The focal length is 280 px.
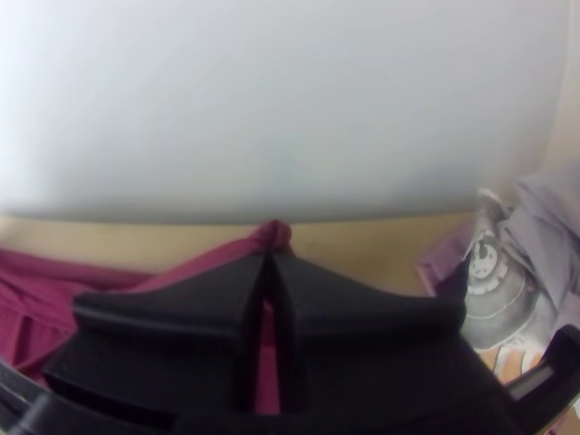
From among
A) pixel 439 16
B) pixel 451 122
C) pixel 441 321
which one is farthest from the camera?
pixel 451 122

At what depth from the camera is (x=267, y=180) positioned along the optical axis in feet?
1.500

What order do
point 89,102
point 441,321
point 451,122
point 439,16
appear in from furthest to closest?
point 451,122 > point 89,102 > point 439,16 > point 441,321

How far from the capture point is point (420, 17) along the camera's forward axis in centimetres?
28.9

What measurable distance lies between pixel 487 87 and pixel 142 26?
0.572 m

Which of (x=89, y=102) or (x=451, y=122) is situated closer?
(x=89, y=102)

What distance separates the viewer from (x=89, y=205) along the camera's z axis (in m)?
0.480

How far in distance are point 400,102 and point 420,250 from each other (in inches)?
8.79

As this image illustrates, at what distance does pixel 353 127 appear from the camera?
40.5 cm

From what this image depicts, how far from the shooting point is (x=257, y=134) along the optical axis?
1.328 feet

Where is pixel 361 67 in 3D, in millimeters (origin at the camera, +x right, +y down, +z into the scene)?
(105, -210, 343)

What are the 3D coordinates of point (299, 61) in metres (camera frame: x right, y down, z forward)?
(0.015, -0.211, 0.335)

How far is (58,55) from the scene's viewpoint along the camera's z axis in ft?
0.908

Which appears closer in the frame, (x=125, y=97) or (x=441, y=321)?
(x=441, y=321)

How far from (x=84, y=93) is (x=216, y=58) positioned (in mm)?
243

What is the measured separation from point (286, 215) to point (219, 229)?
0.166 meters

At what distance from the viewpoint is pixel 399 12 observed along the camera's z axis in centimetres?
28.7

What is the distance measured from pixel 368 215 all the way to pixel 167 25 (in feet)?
1.551

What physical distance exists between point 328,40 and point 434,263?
317mm

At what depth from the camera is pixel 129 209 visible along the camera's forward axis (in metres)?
0.487

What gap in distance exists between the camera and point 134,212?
0.492 meters

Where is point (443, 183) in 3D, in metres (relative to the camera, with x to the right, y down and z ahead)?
(0.305, -0.059, 0.485)
